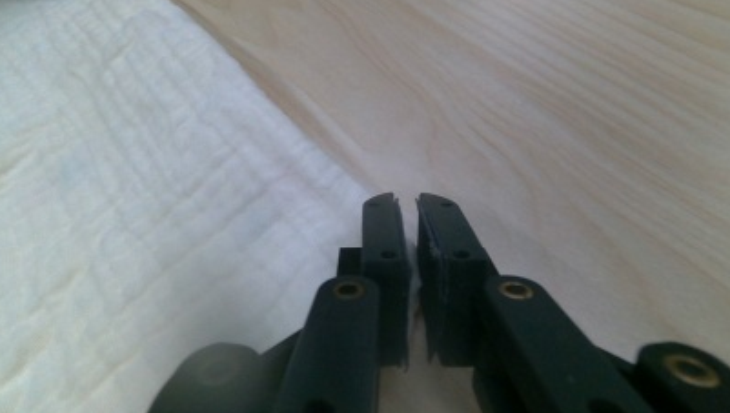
depth to the surface at x=204, y=19:
18.1 cm.
depth to the cloth located at x=122, y=222:
12.2 cm.
depth to the surface at x=541, y=306:
6.3 cm.
depth to the surface at x=117, y=295:
10.4 cm.
depth to the surface at x=410, y=88:
14.2 cm.
depth to the surface at x=426, y=322:
8.3 cm.
